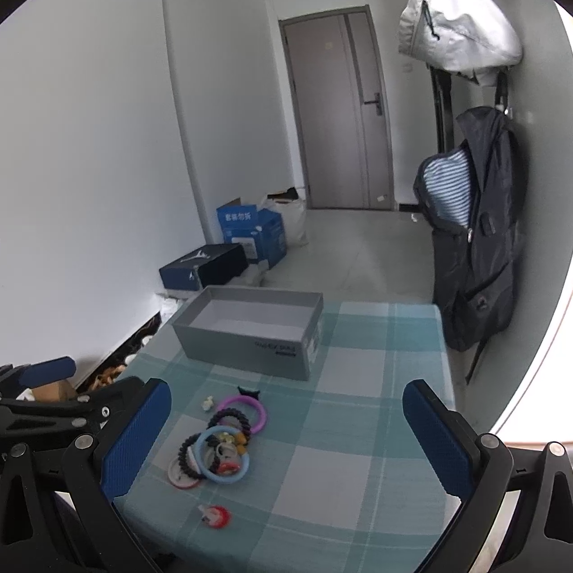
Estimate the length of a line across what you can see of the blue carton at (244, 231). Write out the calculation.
Physical size ≈ 41.1 cm
Opposite edges: (219, 223), (285, 244)
Size in the image = √((285 − 219)² + (244 − 223)²) = 69 px
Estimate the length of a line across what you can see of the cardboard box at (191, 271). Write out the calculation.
Physical size ≈ 40.8 cm
Opposite edges: (162, 281), (245, 255)
Size in the image = √((245 − 162)² + (281 − 255)²) = 87 px
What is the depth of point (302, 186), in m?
2.506
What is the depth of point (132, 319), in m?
1.072
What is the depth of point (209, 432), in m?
0.242
